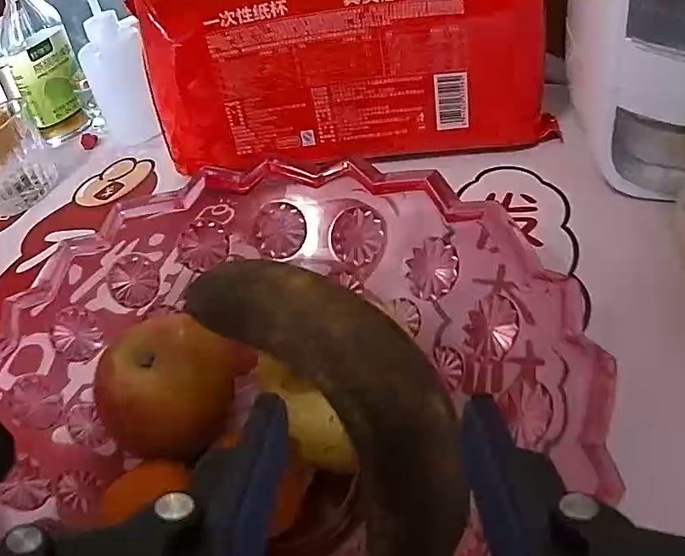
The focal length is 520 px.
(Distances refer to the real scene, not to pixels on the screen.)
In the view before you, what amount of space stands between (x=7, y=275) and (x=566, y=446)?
0.407 m

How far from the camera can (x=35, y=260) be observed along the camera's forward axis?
36.4 cm

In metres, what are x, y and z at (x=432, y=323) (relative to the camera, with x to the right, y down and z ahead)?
(0.041, 0.021, 0.234)

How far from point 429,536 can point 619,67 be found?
0.251 meters

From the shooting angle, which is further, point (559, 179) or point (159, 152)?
point (159, 152)

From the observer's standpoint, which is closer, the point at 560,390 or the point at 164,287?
the point at 560,390

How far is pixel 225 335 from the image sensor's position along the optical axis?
0.183m

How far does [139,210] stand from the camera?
0.264 meters

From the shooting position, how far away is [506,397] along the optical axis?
0.189m

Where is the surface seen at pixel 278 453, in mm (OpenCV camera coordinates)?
(-13, 36, 103)

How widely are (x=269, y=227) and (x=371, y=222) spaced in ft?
0.182

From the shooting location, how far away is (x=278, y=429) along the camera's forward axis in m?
0.108

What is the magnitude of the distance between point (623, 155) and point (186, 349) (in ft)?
0.902

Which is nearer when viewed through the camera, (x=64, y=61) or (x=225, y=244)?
(x=225, y=244)

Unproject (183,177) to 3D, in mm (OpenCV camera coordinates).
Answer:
(-129, -81, 402)

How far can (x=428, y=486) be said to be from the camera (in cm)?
14.3

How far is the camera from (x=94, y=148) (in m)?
0.471

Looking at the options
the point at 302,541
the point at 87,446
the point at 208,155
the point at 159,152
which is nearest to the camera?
the point at 302,541

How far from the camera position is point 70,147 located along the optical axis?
1.555ft

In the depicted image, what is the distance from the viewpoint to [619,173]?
294 millimetres

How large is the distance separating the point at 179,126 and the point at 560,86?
0.323m

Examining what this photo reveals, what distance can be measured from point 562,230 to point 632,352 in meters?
0.095

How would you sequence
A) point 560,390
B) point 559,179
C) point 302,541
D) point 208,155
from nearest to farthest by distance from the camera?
1. point 560,390
2. point 302,541
3. point 559,179
4. point 208,155
